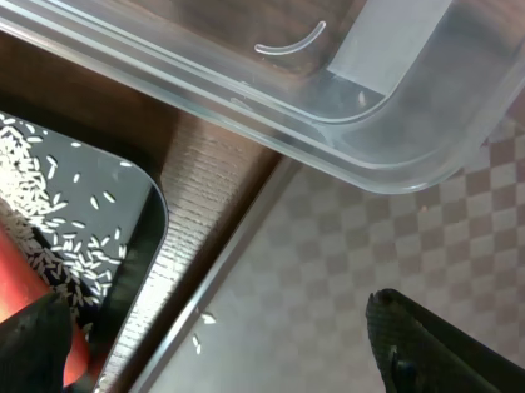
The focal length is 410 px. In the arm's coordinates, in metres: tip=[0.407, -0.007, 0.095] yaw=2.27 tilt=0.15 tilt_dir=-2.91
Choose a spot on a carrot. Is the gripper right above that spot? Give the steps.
Carrot: at (5, 285)
Going straight down, the gripper lands at: (205, 170)
Error right in the picture ≈ -0.090 m
Error up in the picture ≈ -0.046 m
Picture right, in the arm's axes = (cos(yaw), sin(yaw)) = (cos(2.27), sin(2.27)) = (-0.644, 0.765)
Picture up, in the arm's axes = (-sin(yaw), cos(yaw)) = (-0.765, -0.644)
Move = error right × picture right + error up × picture up = -0.090 × (-0.644, 0.765) + (-0.046) × (-0.765, -0.644) = (0.093, -0.039) m
Target = tip + move = (0.407, -0.007) + (0.093, -0.039) = (0.500, -0.046) m
Length of the move = √(0.093² + (-0.039)²) = 0.101 m
Lined up (within 0.02 m)? 0.101 ≥ 0.02, so no
